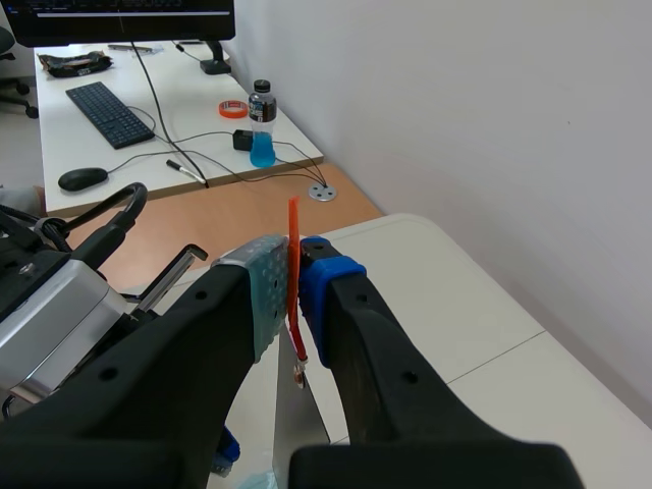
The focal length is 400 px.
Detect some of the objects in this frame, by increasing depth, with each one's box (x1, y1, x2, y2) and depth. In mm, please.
1. black computer mouse: [58, 168, 108, 192], 912 mm
2. plastic bottle: [249, 79, 276, 168], 945 mm
3. black power adapter: [232, 129, 253, 152], 1085 mm
4. black keyboard: [66, 82, 155, 150], 1113 mm
5. black pouch: [39, 51, 113, 77], 1368 mm

